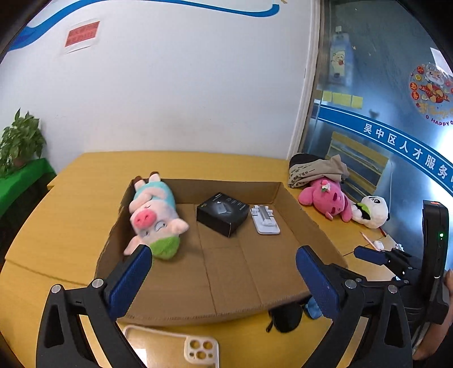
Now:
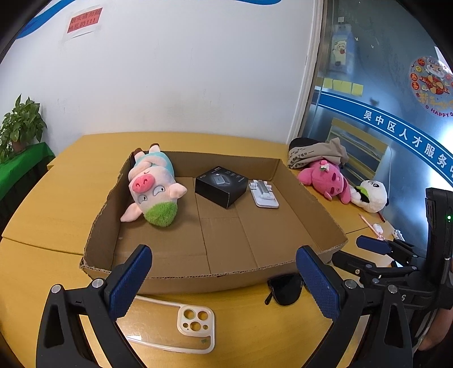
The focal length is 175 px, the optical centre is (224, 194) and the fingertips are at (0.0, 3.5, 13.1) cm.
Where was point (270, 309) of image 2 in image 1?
[270, 337]
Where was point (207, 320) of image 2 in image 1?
[211, 349]
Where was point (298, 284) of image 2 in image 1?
[298, 312]
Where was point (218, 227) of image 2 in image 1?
[221, 257]
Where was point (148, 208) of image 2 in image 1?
[150, 242]
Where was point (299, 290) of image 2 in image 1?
[300, 318]
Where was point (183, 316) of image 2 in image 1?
[189, 346]
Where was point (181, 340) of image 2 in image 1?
[188, 367]
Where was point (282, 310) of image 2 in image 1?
[282, 337]
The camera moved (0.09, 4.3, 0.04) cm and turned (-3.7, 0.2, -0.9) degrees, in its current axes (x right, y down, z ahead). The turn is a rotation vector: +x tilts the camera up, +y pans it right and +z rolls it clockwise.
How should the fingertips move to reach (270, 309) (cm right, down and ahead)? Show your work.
Match in image 1: (270, 337)
Lens distortion: too large to triangulate
Depth ≈ 22.9 cm
Right of the camera ≈ 7.4 cm
Down from the camera ≈ 18.4 cm
Offset = (right, down, depth) − fingertips = (7.4, 18.4, 22.9) − (0.0, 3.5, 13.1) = (7.4, 14.9, 9.8) cm
Between the fingers? no
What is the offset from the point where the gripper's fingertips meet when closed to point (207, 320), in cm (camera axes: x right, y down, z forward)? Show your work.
Match in image 1: (211, 349)
Lens distortion: too large to triangulate
Depth ≈ 19.4 cm
Right of the camera ≈ -2.3 cm
Down from the camera ≈ 17.2 cm
Offset = (right, down, depth) − fingertips = (-2.3, 17.2, 19.4) − (0.0, 3.5, 13.1) = (-2.3, 13.7, 6.3) cm
Between the fingers? no
